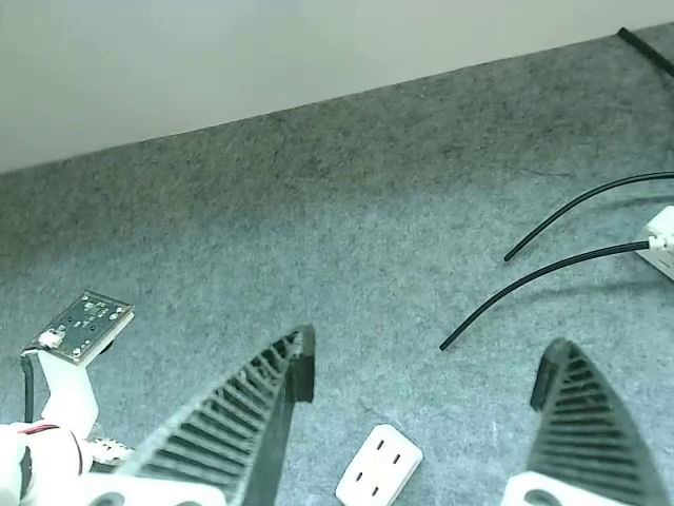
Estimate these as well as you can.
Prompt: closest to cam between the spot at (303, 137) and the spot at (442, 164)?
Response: the spot at (442, 164)

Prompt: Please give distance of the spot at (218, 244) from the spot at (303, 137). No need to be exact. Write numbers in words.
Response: eleven centimetres

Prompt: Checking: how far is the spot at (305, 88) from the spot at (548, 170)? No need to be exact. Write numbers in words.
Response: twenty centimetres

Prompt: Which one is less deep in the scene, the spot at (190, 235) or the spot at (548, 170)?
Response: the spot at (548, 170)

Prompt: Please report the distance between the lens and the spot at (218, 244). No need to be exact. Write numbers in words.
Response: forty centimetres

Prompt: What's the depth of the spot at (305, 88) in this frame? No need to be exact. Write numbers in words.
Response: forty centimetres

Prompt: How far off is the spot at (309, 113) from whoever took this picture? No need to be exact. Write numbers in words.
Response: forty-one centimetres

